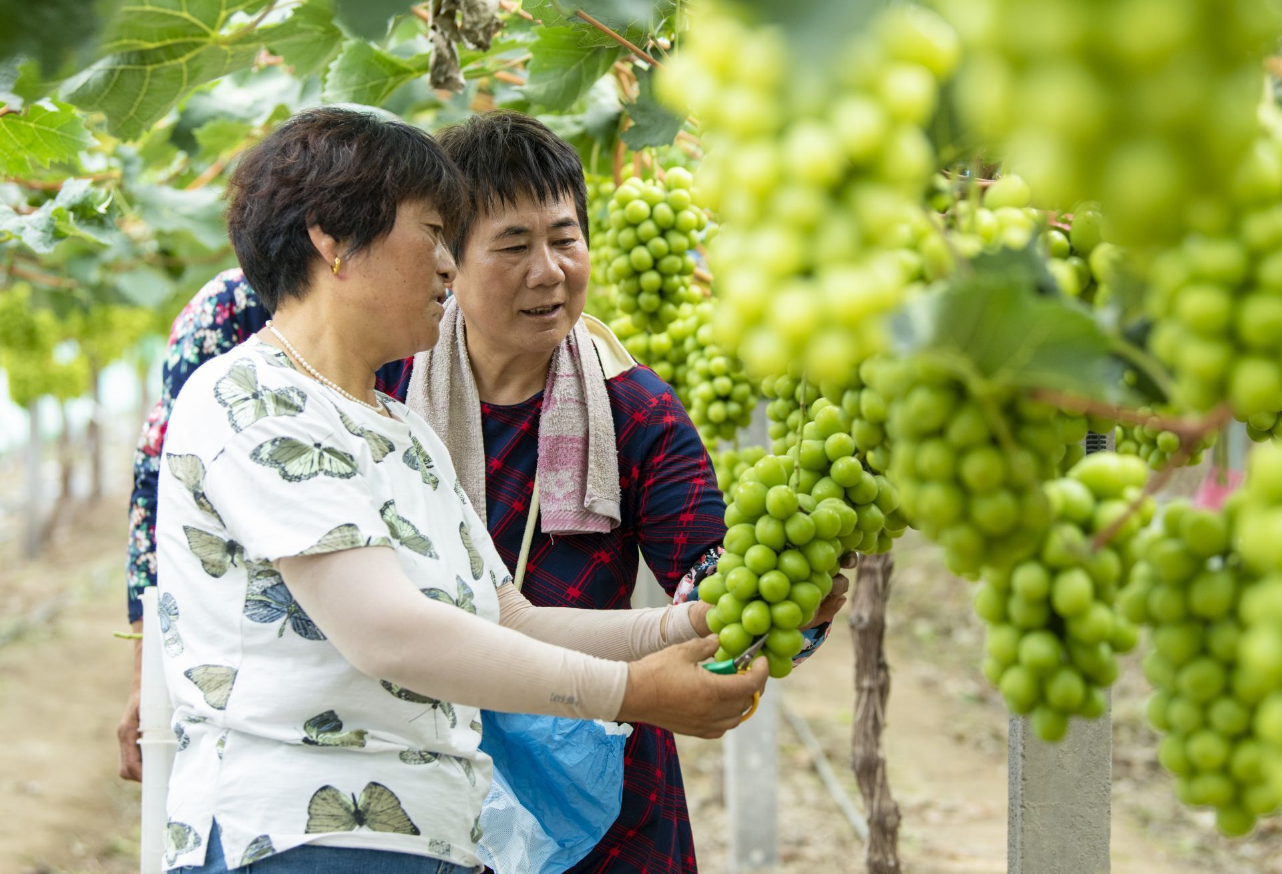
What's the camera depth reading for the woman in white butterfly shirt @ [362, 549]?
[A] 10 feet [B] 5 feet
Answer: B
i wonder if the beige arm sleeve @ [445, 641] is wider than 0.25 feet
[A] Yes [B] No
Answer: A
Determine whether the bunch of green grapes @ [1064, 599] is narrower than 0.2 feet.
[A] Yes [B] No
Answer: B
